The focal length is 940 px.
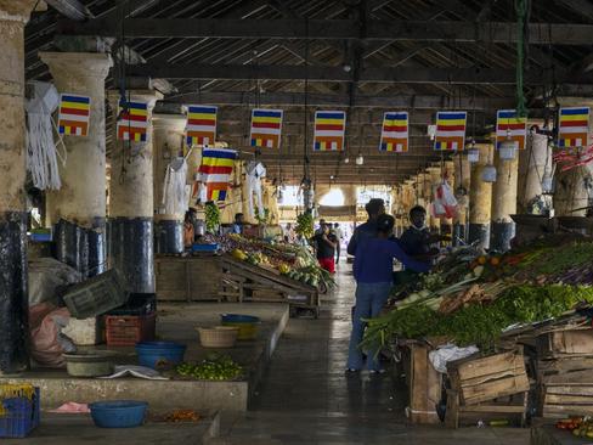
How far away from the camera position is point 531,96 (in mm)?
19502

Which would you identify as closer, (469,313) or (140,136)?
(469,313)

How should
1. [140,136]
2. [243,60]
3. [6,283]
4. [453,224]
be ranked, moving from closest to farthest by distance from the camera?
[6,283], [140,136], [243,60], [453,224]

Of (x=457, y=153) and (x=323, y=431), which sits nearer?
(x=323, y=431)

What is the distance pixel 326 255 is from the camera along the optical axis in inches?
930

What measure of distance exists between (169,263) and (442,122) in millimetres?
5472

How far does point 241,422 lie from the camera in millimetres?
7787

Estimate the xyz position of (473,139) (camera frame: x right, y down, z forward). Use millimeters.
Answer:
(4493, -2116, 23819)

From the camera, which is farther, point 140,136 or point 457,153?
point 457,153

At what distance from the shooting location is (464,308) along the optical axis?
778 cm

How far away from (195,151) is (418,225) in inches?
551

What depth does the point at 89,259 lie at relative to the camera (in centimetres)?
1232

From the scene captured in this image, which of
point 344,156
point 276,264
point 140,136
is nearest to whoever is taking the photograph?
point 140,136

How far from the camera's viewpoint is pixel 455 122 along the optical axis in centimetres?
1604

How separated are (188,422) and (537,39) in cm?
927

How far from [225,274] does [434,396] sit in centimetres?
939

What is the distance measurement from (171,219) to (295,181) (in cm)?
3715

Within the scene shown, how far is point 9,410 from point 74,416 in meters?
1.09

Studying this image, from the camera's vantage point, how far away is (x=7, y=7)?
8.18m

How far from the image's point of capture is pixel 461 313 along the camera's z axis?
770 centimetres

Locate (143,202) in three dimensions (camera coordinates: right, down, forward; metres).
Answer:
(-2.58, -0.34, 16.10)

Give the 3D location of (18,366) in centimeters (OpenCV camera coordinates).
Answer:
(-245, 127, 844)

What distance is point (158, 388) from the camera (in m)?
8.13
